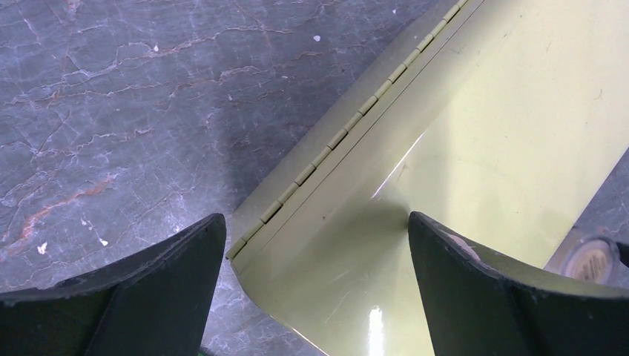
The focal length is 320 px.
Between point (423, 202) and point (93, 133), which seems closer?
point (423, 202)

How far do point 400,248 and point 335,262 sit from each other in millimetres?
34

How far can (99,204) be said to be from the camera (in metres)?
0.290

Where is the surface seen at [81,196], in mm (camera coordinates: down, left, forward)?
(16, 215, 286)

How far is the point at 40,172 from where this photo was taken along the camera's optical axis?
27.8 centimetres

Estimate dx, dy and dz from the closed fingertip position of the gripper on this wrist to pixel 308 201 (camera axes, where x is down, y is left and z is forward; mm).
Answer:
(-8, 3, -3)

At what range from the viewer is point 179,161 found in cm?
30.7

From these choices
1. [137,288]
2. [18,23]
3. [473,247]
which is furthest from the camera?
[18,23]

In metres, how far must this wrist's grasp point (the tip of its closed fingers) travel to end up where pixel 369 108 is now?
0.063

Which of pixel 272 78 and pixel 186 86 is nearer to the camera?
pixel 186 86

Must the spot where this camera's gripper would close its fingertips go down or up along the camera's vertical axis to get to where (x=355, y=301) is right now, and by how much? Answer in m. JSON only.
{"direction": "down", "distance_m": 0.037}

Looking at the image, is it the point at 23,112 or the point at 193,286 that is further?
the point at 23,112

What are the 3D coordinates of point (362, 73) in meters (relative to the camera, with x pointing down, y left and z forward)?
(-0.115, -0.047, 0.349)

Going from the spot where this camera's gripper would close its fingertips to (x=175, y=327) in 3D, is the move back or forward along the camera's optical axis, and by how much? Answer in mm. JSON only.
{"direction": "back", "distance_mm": 54}

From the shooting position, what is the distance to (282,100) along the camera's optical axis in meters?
0.330

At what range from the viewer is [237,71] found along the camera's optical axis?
12.51 inches

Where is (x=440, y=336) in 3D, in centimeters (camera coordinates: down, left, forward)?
(5.5, -4.2, 11.0)

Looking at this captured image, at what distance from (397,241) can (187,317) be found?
94 mm

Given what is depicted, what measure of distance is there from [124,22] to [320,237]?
290mm

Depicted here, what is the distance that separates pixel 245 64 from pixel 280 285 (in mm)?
252

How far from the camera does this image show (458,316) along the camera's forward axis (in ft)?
0.315

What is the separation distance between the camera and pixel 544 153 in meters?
0.180

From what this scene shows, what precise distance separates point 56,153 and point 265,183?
0.184m

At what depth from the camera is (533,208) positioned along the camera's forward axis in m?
0.184

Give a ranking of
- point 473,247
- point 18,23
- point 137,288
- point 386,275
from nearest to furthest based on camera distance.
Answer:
point 137,288
point 473,247
point 386,275
point 18,23

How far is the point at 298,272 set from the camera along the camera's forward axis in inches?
5.30

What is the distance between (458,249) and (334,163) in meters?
0.072
